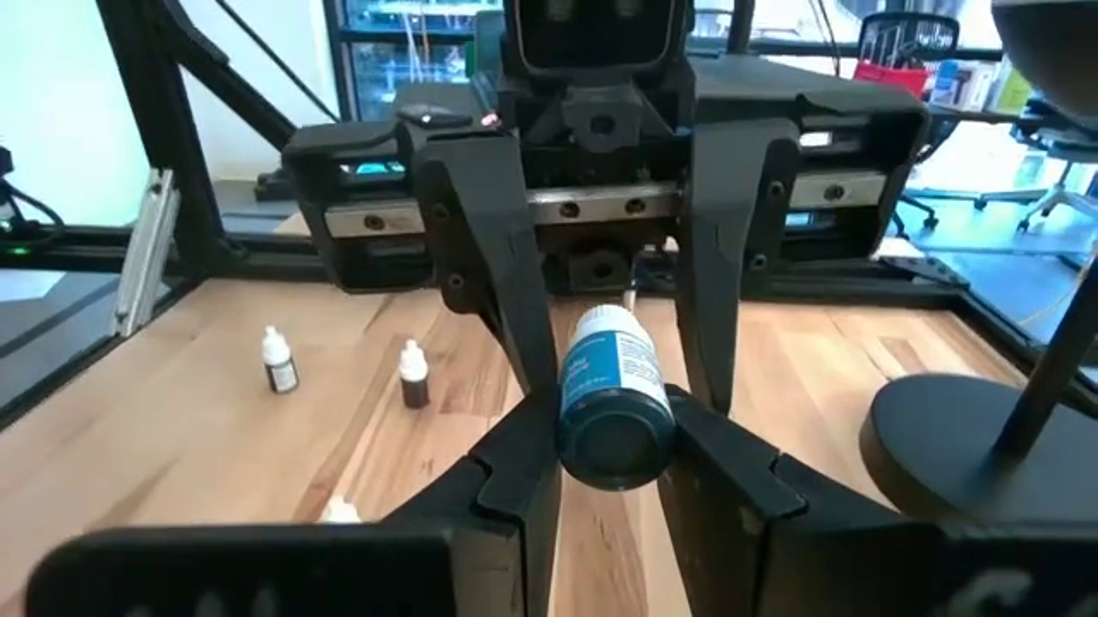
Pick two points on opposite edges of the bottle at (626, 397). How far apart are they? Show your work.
True size ≈ 1.7 cm
Edge pixels: (561, 397), (666, 397)
Size in the image = 666 − 561 = 105 px
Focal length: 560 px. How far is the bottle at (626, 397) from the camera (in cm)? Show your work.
Distance = focal length × true size ÷ size in the image = 560 × 1.7 ÷ 105 = 9.1 cm
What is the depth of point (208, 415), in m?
0.369
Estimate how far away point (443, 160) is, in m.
0.148
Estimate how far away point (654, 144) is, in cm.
16.9
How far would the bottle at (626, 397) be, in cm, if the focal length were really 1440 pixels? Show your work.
Distance = focal length × true size ÷ size in the image = 1440 × 1.7 ÷ 105 = 23.3 cm
